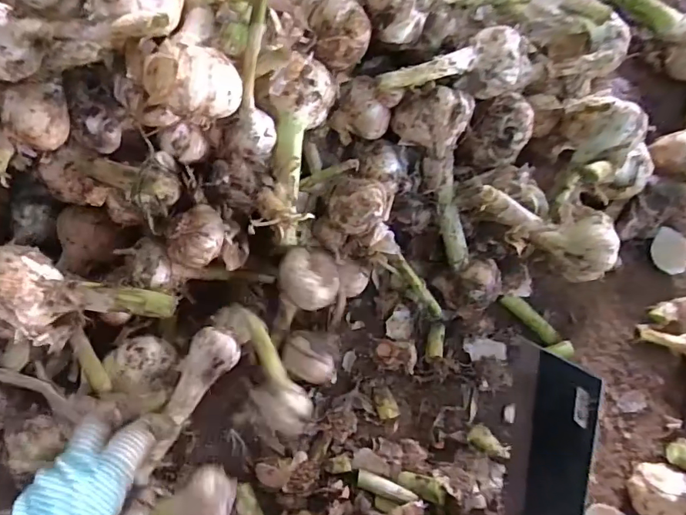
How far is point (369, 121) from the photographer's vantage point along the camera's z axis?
1.205 ft

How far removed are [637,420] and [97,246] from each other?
49.1 cm

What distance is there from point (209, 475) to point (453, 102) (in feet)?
1.095

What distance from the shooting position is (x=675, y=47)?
49.0cm

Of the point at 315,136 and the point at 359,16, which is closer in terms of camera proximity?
the point at 359,16

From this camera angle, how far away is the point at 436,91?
0.357 meters

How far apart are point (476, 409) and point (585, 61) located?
30.2cm

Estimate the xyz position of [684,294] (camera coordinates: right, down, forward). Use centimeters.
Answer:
(30.7, 3.6, 48.2)

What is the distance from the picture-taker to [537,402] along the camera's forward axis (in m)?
0.301

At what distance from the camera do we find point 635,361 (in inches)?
18.17

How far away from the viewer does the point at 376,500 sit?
15.38 inches

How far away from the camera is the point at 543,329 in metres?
0.447

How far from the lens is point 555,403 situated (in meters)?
0.292

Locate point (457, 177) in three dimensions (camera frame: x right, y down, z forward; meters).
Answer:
(0.094, -0.066, 0.425)

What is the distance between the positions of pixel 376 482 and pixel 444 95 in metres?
0.304

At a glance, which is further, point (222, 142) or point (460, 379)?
point (460, 379)

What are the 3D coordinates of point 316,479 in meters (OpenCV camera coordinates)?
(-0.023, 0.186, 0.390)

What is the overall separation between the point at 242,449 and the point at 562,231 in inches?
12.55

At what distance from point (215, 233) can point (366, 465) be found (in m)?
0.231

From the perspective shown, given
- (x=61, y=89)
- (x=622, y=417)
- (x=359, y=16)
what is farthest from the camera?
(x=622, y=417)

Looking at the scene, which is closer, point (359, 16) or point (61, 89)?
point (61, 89)

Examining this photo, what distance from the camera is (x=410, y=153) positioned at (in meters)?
0.387

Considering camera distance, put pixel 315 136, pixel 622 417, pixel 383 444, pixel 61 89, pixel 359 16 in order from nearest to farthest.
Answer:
1. pixel 61 89
2. pixel 359 16
3. pixel 315 136
4. pixel 383 444
5. pixel 622 417
